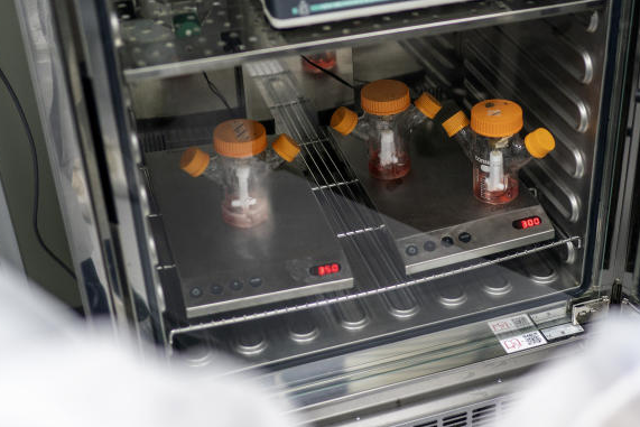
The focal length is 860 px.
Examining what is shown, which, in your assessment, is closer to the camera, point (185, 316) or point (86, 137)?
point (86, 137)

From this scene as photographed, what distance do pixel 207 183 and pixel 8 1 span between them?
1.87 feet

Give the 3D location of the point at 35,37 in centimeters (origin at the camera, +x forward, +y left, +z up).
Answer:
(126, 41, 25)

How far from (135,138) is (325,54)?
2.21 ft

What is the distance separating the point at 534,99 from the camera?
1.64m

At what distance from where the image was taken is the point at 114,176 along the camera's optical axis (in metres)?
1.14

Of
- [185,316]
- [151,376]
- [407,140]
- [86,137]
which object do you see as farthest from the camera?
[407,140]

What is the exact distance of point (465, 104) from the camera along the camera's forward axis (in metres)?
1.83

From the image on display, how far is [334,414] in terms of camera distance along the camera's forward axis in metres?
1.41

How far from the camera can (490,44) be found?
5.75 ft

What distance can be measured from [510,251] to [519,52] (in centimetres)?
40

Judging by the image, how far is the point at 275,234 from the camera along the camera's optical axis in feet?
5.07

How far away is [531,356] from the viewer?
4.80 feet

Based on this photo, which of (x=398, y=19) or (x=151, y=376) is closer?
(x=151, y=376)

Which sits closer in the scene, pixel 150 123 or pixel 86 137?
pixel 86 137

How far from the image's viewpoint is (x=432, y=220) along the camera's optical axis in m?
1.57

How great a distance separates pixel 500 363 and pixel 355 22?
0.63 m

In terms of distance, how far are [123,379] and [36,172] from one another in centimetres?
154

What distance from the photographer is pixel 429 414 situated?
4.70ft

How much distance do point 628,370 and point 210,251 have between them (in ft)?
3.30

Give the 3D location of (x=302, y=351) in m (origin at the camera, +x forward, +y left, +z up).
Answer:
(1.46, 0.03, -0.23)

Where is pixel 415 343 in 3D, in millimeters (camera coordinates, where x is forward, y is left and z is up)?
(1484, -166, -225)

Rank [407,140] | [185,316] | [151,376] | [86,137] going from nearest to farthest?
[151,376]
[86,137]
[185,316]
[407,140]
